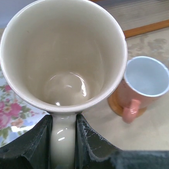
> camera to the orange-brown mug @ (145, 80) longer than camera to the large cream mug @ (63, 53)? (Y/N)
Y
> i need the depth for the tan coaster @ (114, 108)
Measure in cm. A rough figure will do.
37 centimeters
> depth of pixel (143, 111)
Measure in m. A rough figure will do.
0.37 meters
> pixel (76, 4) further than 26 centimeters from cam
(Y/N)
N
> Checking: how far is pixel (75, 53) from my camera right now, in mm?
178 millimeters
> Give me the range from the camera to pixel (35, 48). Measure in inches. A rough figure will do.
6 inches
